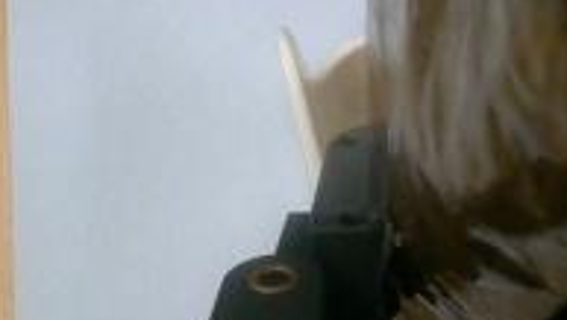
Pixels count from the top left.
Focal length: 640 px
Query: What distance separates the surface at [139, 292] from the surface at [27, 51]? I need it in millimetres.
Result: 115
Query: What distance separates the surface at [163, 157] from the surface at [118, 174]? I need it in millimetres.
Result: 16
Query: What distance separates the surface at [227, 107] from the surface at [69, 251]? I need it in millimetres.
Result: 73
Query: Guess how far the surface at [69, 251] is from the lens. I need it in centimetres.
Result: 22.6
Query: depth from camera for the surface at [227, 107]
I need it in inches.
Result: 9.6
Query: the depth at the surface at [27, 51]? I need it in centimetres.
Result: 27.0
